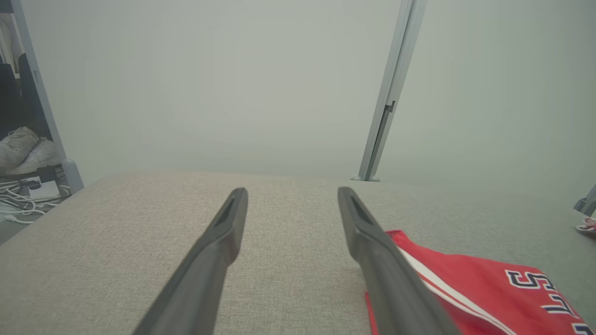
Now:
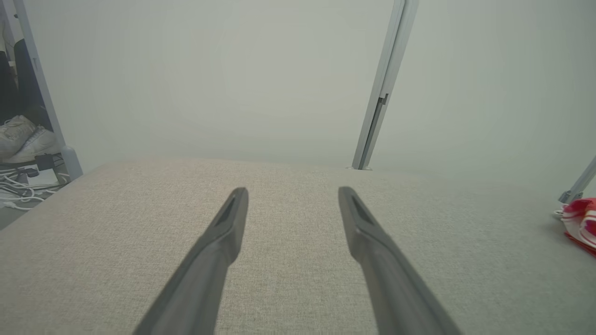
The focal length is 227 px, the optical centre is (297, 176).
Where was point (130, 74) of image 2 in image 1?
[131, 85]
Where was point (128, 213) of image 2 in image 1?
[121, 236]
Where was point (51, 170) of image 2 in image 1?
[53, 182]
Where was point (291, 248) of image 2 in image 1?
[297, 276]
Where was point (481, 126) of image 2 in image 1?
[492, 133]
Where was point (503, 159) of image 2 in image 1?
[515, 167]
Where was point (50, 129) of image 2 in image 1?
[52, 140]
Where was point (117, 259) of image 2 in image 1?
[106, 291]
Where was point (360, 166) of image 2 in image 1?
[367, 177]
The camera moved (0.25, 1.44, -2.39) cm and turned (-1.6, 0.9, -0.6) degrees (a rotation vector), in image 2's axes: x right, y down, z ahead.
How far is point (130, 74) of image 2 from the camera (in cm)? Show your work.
Match in image 1: (131, 85)
Lens distortion: small
Without the rotation = (131, 85) rotated by (1.6, -0.9, 0.6) degrees = (124, 75)
Shift in x = 124 - 130 = -6 px, too small to triangulate
Estimated depth ≈ 63.4 cm
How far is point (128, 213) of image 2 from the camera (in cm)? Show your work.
Match in image 1: (121, 236)
Lens distortion: small
Without the rotation = (121, 236) rotated by (1.6, -0.9, 0.6) degrees = (116, 228)
Shift in y = 228 - 213 = 15 px
Pixels from centre = 228 - 176 = 52 px
Depth = (focal length · move down - pixels from centre · move ahead) / shift = (227 · 1.44 - 52 · (-2.39)) / 15 = (326.88 - (-124.28)) / 15 = 451.16 / 15 = 30.1 cm
